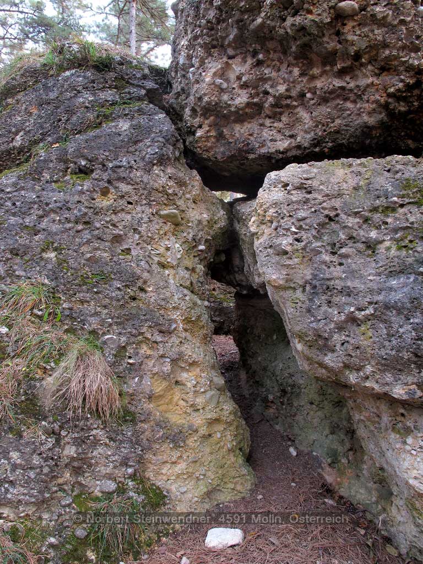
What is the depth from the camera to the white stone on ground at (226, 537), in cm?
253.2
